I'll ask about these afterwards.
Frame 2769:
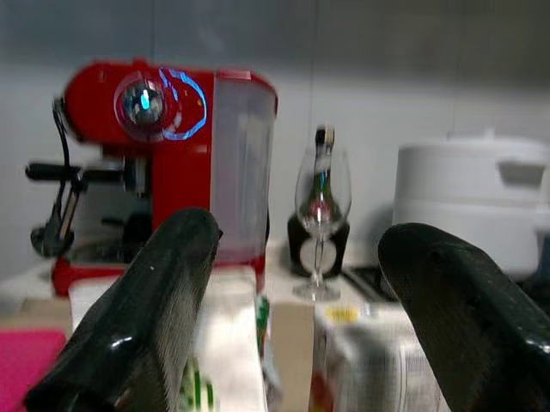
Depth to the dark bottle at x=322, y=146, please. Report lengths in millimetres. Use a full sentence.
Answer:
From the lens, the dark bottle at x=322, y=146 is about 505 mm away.
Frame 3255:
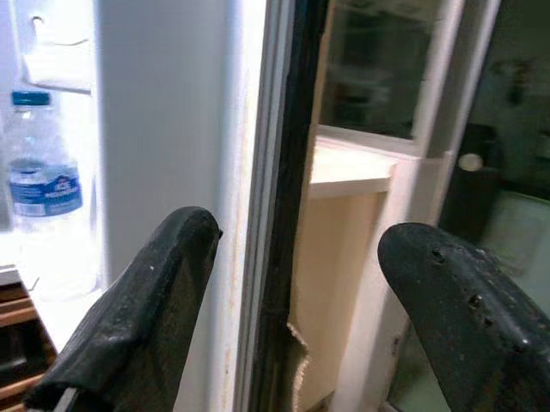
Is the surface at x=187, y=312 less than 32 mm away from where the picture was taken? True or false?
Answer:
false
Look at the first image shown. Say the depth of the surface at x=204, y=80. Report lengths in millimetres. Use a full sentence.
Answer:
The photo places the surface at x=204, y=80 at a depth of 380 mm.
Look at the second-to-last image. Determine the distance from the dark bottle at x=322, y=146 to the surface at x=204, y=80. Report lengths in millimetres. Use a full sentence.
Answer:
The 3D distance between the dark bottle at x=322, y=146 and the surface at x=204, y=80 comes to 199 mm.
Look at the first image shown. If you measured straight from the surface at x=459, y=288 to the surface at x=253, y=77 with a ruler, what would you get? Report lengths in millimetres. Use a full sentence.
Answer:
Measured point to point, the surface at x=459, y=288 and the surface at x=253, y=77 are 374 mm apart.
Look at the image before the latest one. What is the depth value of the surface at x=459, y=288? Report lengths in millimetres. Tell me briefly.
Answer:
The depth of the surface at x=459, y=288 is 67 mm.
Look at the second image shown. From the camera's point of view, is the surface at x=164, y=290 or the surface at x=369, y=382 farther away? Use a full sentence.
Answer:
Checking the surface at x=369, y=382 against the surface at x=164, y=290, the farther from the camera turns out to be the surface at x=369, y=382.
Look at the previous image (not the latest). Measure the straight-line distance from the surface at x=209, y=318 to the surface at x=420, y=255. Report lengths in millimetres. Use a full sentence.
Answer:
The surface at x=209, y=318 and the surface at x=420, y=255 are 76 mm apart.
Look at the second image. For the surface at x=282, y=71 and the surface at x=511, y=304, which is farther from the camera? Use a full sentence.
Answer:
Looking at the surface at x=282, y=71 and the surface at x=511, y=304, the one further back is the surface at x=282, y=71.
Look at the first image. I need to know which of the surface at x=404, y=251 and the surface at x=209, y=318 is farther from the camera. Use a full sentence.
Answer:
Between the surface at x=404, y=251 and the surface at x=209, y=318, the more distant from the lens is the surface at x=209, y=318.
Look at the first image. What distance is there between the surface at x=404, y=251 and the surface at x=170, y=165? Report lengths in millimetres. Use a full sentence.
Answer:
The estimated distance from the surface at x=170, y=165 to the surface at x=404, y=251 is 329 mm.
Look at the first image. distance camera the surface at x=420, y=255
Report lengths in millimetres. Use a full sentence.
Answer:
The distance between the lens and the surface at x=420, y=255 is 82 mm.
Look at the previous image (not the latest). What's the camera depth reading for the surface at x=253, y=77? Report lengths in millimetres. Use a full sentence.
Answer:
The distance from the camera to the surface at x=253, y=77 is 399 mm.
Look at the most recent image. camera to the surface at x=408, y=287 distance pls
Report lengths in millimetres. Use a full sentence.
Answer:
Relative to the camera, the surface at x=408, y=287 sits at a depth of 87 mm.
